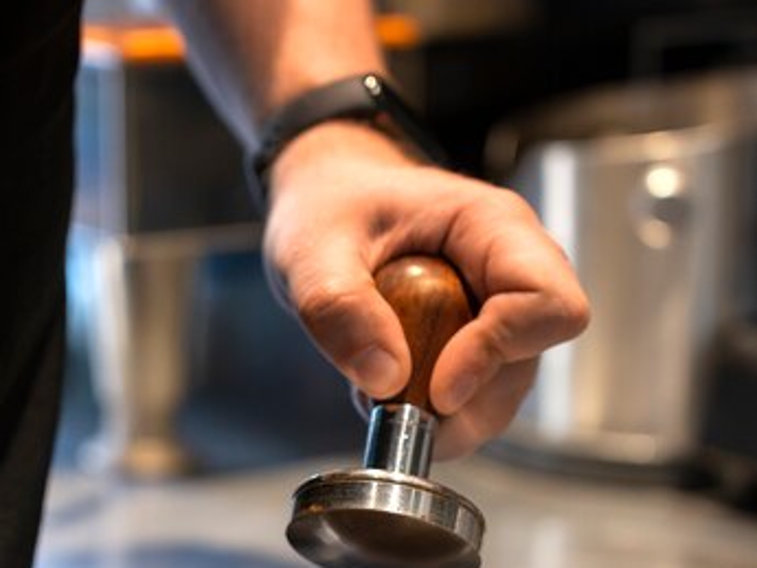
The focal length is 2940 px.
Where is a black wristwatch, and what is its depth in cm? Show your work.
Pixel: (339, 108)
Edge pixels: (246, 154), (411, 108)
Span in the image = sqrt((411 - 246)^2 + (154 - 108)^2) = 171 px
True span: about 5.5 cm
Depth = focal length * true span / span in the image = 2940 * 5.5 / 171 = 94.6 cm
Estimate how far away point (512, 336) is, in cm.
85.5
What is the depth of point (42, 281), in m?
0.894
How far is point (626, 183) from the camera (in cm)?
125.1
